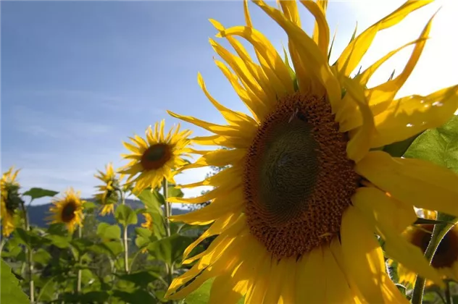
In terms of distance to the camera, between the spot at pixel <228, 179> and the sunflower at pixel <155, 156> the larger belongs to the sunflower at pixel <155, 156>.
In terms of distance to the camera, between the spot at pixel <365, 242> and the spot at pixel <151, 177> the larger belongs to the spot at pixel <151, 177>.
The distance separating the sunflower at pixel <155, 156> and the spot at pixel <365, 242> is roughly 1.38m.
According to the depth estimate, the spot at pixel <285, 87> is 1.20m from the camera.
